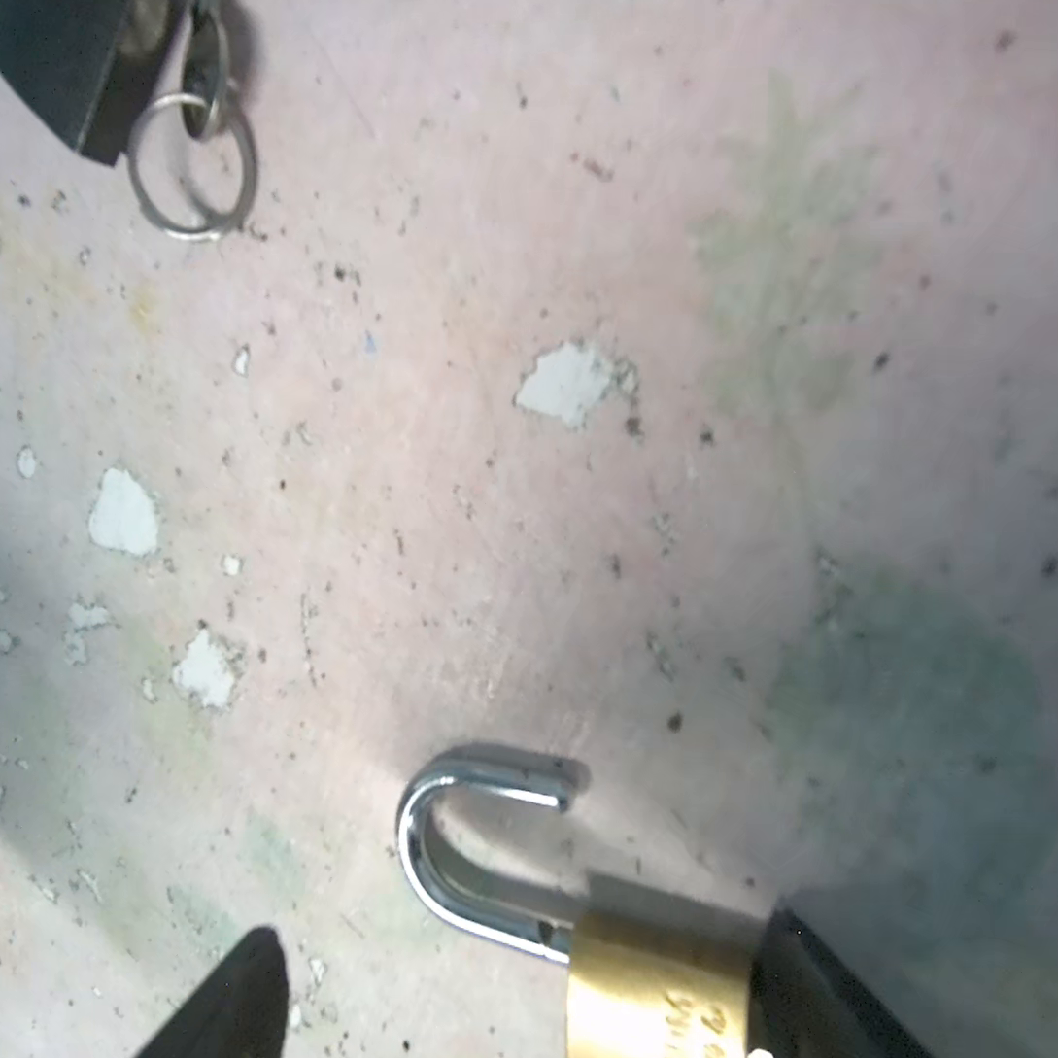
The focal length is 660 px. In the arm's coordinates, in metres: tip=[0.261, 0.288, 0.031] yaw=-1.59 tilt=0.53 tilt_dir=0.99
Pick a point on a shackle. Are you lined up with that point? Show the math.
Shackle: at (474, 840)
Spot straight below the gripper: (553, 884)
Offset right in the picture ≈ -0.015 m
Offset up in the picture ≈ 0.004 m
Picture right, in the arm's axes = (cos(yaw), sin(yaw)) = (cos(-1.59), sin(-1.59)) = (-0.019, -1.000)
Picture up, in the arm's axes = (-sin(yaw), cos(yaw)) = (1.000, -0.019)
Move = offset right × picture right + offset up × picture up = -0.015 × (-0.019, -1.000) + 0.004 × (1.000, -0.019) = (0.004, 0.015) m
Target = tip + move = (0.261, 0.288) + (0.004, 0.015) = (0.265, 0.303) m
Length of the move = √(0.004² + 0.015²) = 0.016 m
Lined up (within 0.02 m)? 0.016 < 0.02, so yes
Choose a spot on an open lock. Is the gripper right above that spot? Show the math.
Open lock: at (661, 1033)
Spot straight below the gripper: (553, 884)
Offset right in the picture ≈ 0.020 m
Offset up in the picture ≈ -0.011 m
Picture right, in the arm's axes = (cos(yaw), sin(yaw)) = (cos(-1.59), sin(-1.59)) = (-0.019, -1.000)
Picture up, in the arm's axes = (-sin(yaw), cos(yaw)) = (1.000, -0.019)
Move = offset right × picture right + offset up × picture up = 0.020 × (-0.019, -1.000) + (-0.011) × (1.000, -0.019) = (-0.011, -0.020) m
Target = tip + move = (0.261, 0.288) + (-0.011, -0.020) = (0.250, 0.268) m
Length of the move = √((-0.011)² + (-0.020)²) = 0.023 m
Lined up (within 0.02 m)? 0.023 ≥ 0.02, so no
